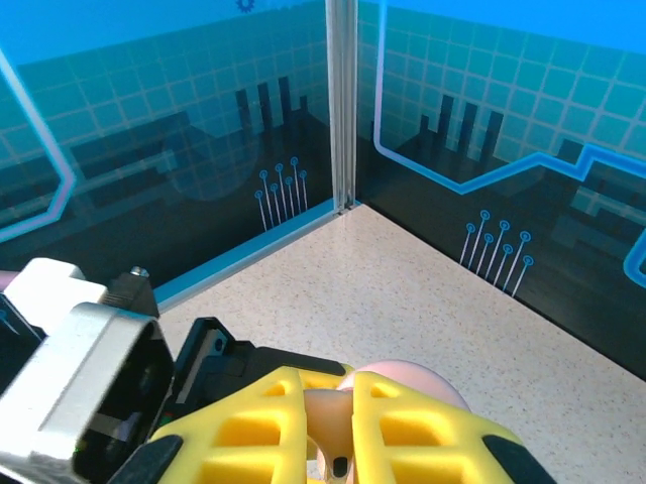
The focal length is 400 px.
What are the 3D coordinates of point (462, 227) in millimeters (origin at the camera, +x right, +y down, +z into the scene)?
(251, -34, 715)

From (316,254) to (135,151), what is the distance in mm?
369

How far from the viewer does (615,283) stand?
1.773 ft

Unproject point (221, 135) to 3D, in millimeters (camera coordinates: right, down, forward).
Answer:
(-178, -191, 681)

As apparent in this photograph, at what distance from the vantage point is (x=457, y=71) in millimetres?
589

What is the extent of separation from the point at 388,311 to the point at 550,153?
1.121 ft

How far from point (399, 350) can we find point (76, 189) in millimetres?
543

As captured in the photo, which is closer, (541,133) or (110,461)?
(110,461)

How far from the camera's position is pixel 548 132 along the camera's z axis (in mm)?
524

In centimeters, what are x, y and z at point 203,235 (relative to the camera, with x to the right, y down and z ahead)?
(-23.4, -2.1, 76.2)

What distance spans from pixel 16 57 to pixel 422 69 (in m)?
0.55

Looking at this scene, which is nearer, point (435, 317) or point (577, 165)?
point (577, 165)

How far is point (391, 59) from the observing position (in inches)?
26.57

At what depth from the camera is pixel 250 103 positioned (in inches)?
26.94

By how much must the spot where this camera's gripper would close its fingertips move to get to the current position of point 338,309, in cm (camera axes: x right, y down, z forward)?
(2.3, 7.5, 59.3)

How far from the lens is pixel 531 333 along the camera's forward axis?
632 millimetres

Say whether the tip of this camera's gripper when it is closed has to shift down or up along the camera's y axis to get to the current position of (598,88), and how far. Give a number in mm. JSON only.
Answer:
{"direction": "up", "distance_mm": 220}

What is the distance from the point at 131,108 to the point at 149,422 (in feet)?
1.83

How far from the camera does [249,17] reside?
0.61 metres

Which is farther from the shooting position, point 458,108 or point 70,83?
point 458,108

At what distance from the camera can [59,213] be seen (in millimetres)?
576

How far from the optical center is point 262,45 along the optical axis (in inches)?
25.42

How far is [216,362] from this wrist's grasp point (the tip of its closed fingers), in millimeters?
93

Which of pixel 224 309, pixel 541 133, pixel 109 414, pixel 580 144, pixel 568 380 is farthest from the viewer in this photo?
pixel 224 309

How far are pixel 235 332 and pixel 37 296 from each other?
55.9 cm

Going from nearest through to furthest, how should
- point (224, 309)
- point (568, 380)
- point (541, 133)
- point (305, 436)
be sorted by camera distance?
point (305, 436) → point (541, 133) → point (568, 380) → point (224, 309)

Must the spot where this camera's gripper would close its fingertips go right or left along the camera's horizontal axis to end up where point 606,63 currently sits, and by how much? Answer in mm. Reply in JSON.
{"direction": "right", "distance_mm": 317}
